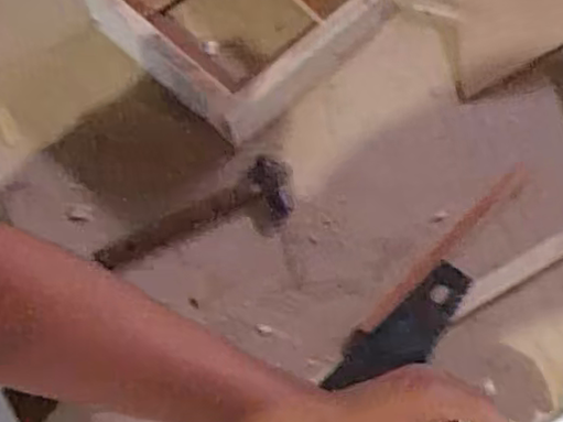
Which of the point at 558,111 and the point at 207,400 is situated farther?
the point at 558,111

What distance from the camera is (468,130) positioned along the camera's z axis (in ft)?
2.402

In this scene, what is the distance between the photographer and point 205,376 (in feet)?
1.553

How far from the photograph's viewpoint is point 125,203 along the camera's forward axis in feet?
2.409

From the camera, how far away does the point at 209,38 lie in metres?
0.786

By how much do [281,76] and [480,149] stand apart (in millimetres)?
212

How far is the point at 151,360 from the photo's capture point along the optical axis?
46.5 centimetres

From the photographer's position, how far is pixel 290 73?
2.303ft

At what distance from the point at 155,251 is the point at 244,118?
0.151 meters

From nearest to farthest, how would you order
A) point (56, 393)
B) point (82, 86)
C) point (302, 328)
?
1. point (56, 393)
2. point (302, 328)
3. point (82, 86)

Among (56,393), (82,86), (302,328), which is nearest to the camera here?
(56,393)

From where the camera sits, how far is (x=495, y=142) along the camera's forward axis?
0.724m

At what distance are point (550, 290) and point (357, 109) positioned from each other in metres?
0.262

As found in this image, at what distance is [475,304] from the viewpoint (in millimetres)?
673

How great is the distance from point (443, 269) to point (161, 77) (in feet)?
1.078

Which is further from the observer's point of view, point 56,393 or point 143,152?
point 143,152

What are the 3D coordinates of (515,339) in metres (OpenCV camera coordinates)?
(0.218, 0.121, 0.665)

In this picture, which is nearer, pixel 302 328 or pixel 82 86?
pixel 302 328

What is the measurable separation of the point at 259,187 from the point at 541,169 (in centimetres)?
28.1

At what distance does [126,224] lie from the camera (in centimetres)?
72.9

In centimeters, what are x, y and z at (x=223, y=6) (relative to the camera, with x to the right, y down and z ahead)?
(-5.9, -21.7, 78.9)

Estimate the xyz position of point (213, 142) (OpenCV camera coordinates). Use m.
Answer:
(-0.064, -0.067, 0.735)

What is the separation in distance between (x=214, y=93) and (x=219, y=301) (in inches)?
7.56
